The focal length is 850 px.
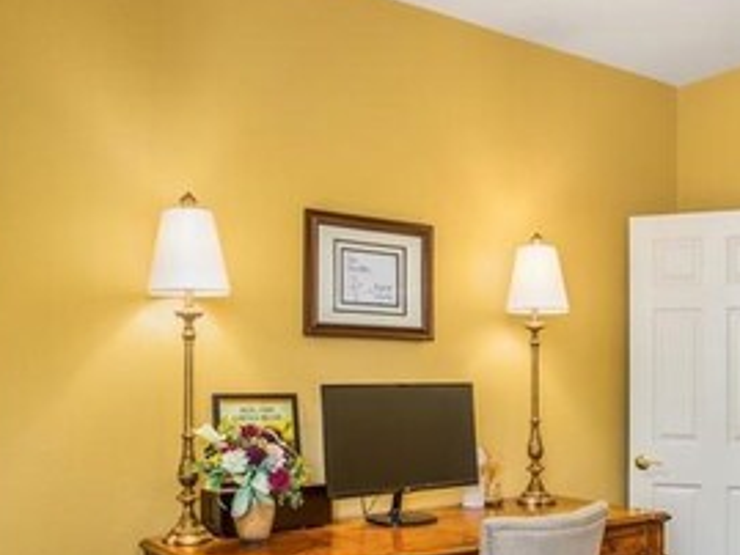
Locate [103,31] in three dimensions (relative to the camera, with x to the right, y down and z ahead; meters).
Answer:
(-0.82, -0.76, 2.92)

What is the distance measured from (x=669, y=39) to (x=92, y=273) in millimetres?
2602

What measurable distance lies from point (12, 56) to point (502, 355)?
2062 millimetres

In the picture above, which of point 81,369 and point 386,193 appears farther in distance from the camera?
point 386,193

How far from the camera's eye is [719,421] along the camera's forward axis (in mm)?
3635

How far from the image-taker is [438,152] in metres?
3.54

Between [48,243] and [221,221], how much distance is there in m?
0.56

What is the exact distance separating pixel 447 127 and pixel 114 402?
5.59 ft

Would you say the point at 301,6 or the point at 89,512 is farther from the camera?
the point at 301,6

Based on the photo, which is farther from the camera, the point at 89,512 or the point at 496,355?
the point at 496,355

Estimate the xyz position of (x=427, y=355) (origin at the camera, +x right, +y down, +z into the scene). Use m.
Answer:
(0.24, 0.32, 3.41)

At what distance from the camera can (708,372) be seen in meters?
3.69

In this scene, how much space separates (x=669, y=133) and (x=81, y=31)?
2803 millimetres

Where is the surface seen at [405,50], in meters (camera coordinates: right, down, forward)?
(0.16, -0.88, 3.51)

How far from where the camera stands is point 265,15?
3.21 meters

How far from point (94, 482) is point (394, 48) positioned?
1963 mm

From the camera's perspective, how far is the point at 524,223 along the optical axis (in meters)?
3.75

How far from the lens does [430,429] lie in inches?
118

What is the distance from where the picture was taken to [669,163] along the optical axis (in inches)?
169

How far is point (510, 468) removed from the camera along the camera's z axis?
3561mm

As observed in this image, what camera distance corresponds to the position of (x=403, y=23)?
11.5 ft
